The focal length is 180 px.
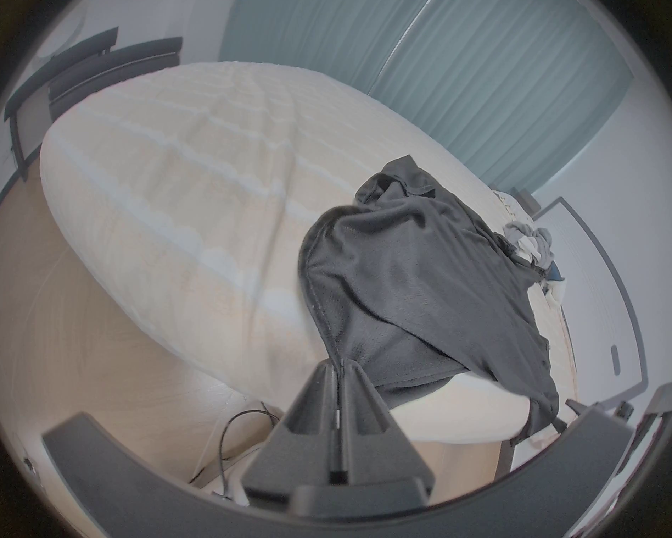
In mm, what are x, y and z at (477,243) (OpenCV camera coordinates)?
(253, -46, 276)

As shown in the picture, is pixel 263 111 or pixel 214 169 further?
pixel 263 111

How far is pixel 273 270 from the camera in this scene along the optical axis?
11.7 cm

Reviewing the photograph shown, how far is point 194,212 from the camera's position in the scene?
0.365ft

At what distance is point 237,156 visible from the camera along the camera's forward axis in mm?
153

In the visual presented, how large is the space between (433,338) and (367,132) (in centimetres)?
41.5

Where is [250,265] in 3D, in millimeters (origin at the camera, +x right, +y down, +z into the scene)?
(-56, -3, 112)

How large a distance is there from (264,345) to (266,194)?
119 mm

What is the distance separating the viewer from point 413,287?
150 millimetres

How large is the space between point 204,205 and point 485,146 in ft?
6.193

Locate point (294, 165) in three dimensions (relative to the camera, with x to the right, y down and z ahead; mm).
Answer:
(-44, -109, 176)

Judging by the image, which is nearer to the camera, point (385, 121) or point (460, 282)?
point (460, 282)

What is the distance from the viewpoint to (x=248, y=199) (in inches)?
5.32

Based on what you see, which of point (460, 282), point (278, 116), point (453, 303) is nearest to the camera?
point (453, 303)

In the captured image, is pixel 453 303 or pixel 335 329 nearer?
pixel 335 329

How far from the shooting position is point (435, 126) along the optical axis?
3.694 ft

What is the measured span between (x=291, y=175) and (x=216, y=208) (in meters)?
0.079

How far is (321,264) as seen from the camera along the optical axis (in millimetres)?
130

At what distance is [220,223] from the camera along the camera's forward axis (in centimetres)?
11.6

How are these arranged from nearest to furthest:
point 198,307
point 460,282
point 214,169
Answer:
point 198,307, point 214,169, point 460,282

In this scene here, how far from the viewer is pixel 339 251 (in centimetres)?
13.9

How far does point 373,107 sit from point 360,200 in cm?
78.1

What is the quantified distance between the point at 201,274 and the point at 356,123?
17.27 inches
